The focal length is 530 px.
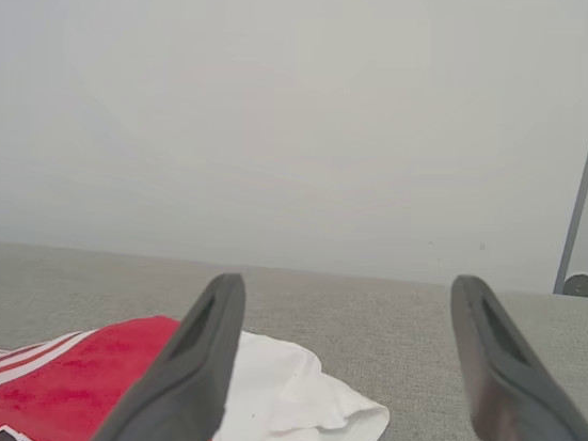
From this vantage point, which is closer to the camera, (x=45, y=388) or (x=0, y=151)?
(x=45, y=388)

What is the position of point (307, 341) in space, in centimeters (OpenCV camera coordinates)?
(1.0, 8.7, 38.8)

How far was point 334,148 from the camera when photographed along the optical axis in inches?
24.68

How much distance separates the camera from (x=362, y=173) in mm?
635

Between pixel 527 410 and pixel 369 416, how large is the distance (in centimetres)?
26.1

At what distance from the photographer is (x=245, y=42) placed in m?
0.590

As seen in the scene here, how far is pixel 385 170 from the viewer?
62.7 centimetres

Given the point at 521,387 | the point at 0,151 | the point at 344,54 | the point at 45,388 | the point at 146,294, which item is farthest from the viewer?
the point at 0,151

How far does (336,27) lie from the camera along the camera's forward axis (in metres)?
0.565

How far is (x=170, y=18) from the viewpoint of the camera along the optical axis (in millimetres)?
592

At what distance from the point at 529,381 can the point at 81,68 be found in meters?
0.657

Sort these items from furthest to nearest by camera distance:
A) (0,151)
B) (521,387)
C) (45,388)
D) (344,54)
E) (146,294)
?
(0,151), (344,54), (146,294), (45,388), (521,387)

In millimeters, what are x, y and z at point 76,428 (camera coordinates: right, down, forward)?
(-112, 107, 287)

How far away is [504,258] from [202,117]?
0.409m

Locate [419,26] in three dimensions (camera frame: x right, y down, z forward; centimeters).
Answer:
(13.4, -20.7, 54.9)

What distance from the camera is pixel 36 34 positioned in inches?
24.61

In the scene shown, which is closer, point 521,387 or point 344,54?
point 521,387

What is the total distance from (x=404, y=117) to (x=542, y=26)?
0.173 meters

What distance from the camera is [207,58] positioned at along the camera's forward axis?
1.984 ft

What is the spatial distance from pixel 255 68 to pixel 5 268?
0.319m

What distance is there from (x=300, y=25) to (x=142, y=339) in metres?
0.376

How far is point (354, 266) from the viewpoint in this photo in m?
0.693

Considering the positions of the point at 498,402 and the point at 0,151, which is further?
the point at 0,151
